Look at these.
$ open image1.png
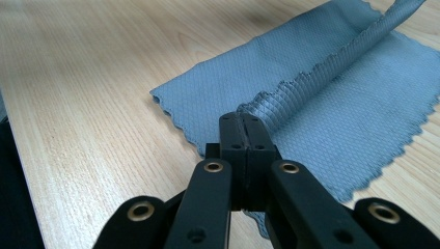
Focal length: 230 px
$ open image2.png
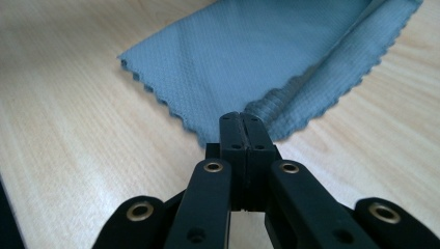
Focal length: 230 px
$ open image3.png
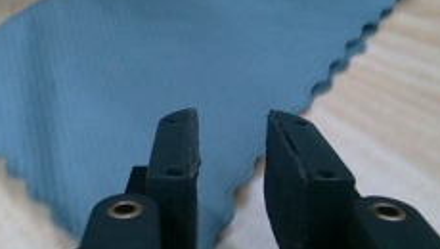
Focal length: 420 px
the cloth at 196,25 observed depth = 185mm
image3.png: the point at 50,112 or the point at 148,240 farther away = the point at 50,112
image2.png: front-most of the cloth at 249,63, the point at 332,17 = the cloth at 249,63
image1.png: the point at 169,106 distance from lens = 157mm
